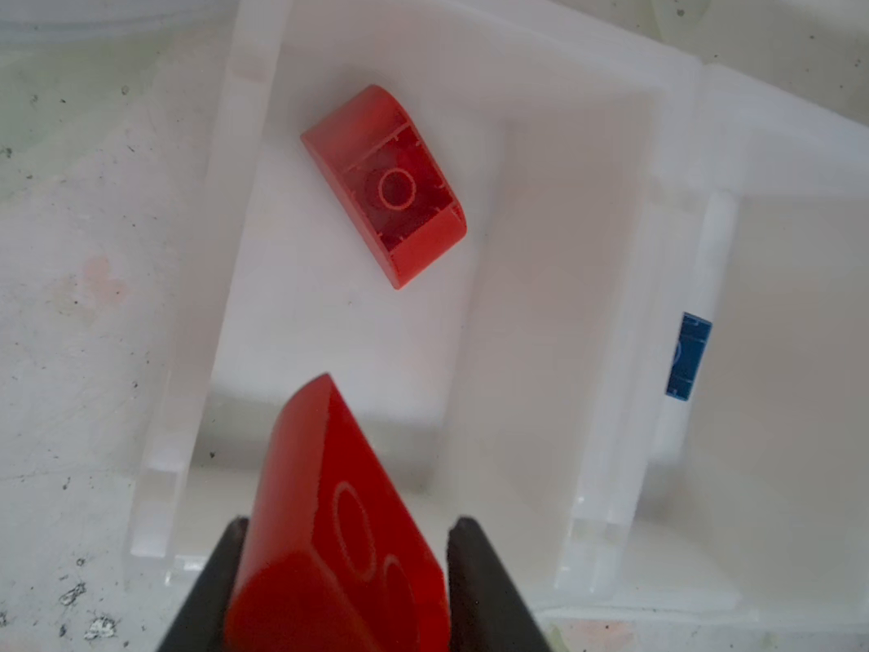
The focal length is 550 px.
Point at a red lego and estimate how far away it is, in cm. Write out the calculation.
Location: (372, 155)
Edge pixels: (341, 106), (435, 258)
Apparent size = √((435 − 341)² + (258 − 106)²) = 179 px
True size ≈ 5.9 cm
Depth = focal length × true size ÷ apparent size = 550 × 5.9 ÷ 179 = 18.1 cm
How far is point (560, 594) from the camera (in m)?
0.15
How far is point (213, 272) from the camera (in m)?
0.12
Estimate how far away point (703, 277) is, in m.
0.25
